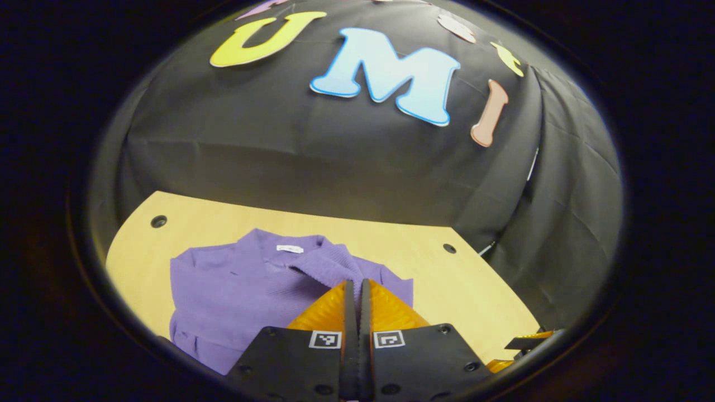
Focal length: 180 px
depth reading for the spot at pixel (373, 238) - 49.3 cm
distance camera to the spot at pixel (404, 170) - 49.7 cm
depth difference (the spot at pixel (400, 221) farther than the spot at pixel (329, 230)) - 14.4 cm
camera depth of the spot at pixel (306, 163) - 42.7 cm
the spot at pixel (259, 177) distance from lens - 41.9 cm
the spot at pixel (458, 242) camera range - 59.2 cm
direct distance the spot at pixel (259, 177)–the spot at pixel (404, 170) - 40.4 cm
